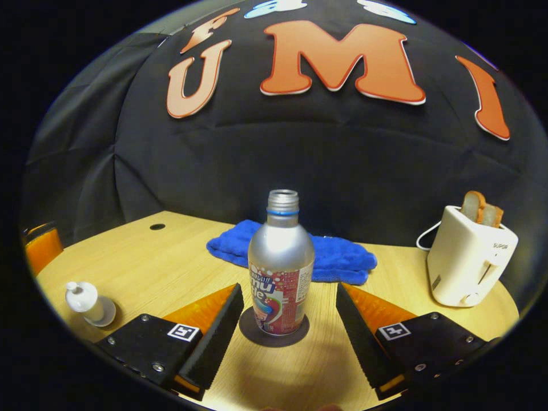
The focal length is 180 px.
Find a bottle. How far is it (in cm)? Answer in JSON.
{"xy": [282, 254], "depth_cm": 12.8}
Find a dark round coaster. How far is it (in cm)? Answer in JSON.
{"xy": [264, 338], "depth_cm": 15.9}
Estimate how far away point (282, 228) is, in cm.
13.6
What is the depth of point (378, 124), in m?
0.293
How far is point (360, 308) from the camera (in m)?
0.099
